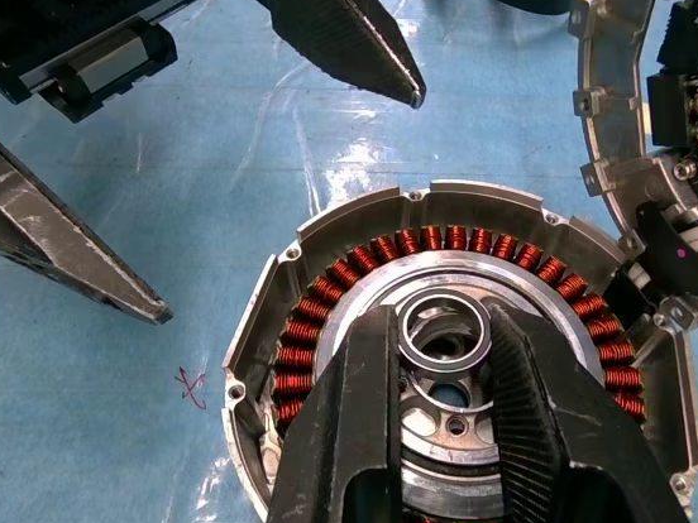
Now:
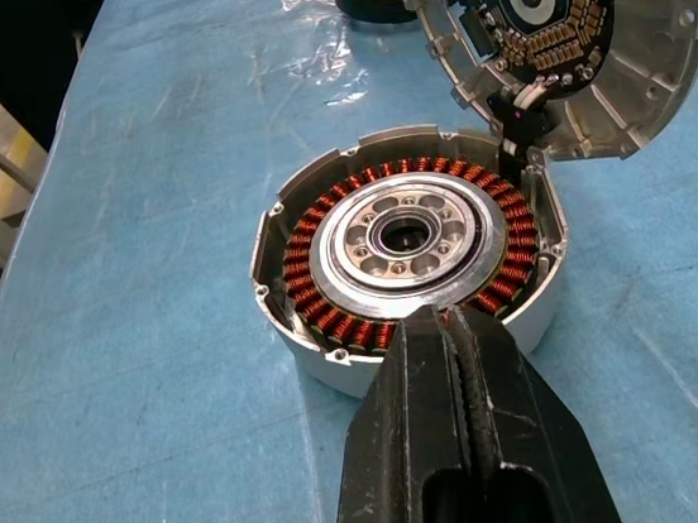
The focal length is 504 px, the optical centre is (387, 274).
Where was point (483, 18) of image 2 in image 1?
[691, 97]
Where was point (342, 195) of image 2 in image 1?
[386, 256]
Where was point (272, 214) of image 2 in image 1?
[283, 259]
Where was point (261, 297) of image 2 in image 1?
[232, 403]
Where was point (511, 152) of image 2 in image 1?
[638, 283]
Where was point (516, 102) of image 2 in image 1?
[686, 236]
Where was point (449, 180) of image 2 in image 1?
[537, 287]
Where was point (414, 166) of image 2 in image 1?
[492, 244]
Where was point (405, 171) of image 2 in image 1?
[479, 249]
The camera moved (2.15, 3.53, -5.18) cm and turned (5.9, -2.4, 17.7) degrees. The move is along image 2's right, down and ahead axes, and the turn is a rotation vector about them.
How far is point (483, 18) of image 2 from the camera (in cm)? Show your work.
Same point in image 1: (691, 97)
Lens distortion: small
With the camera's turn undone = (691, 97) rotated by (-5.9, 2.4, -17.7) degrees = (647, 65)
Shift in x = 647 - 483 = 164 px
Pixels from centre = 647 - 387 = 260 px
Depth = (focal length * move right - pixels from centre * move ahead) / shift = (504 * 2.15 - 260 * (-5.18)) / 164 = (1083.6 - (-1346.8)) / 164 = 2430.4 / 164 = 14.8 cm
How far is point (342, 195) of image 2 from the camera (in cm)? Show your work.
Same point in image 1: (386, 256)
Lens distortion: small
With the camera's turn undone = (386, 256) rotated by (-5.9, 2.4, -17.7) degrees = (409, 305)
Shift in y = 305 - 195 = 110 px
Pixels from centre = 305 - 274 = 31 px
Depth = (focal length * move down - pixels from centre * move ahead) / shift = (504 * 3.53 - 31 * (-5.18)) / 110 = (1779.12 - (-160.58)) / 110 = 1939.7 / 110 = 17.6 cm
